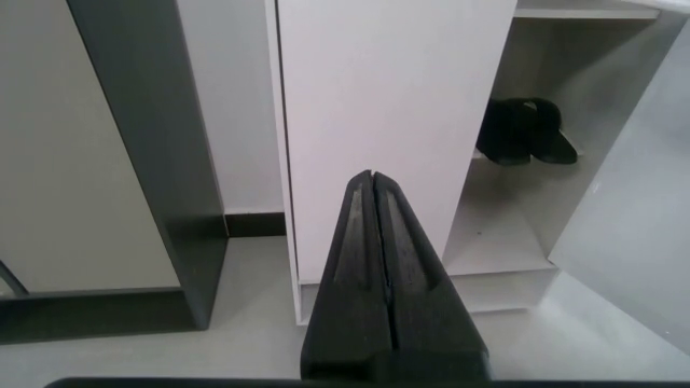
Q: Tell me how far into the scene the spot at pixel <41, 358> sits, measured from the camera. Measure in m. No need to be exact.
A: 0.65
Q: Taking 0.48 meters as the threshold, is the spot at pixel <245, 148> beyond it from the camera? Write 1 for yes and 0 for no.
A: 1
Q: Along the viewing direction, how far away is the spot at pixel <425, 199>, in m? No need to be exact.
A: 0.52
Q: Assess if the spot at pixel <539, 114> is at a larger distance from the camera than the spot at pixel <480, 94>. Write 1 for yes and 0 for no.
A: 1
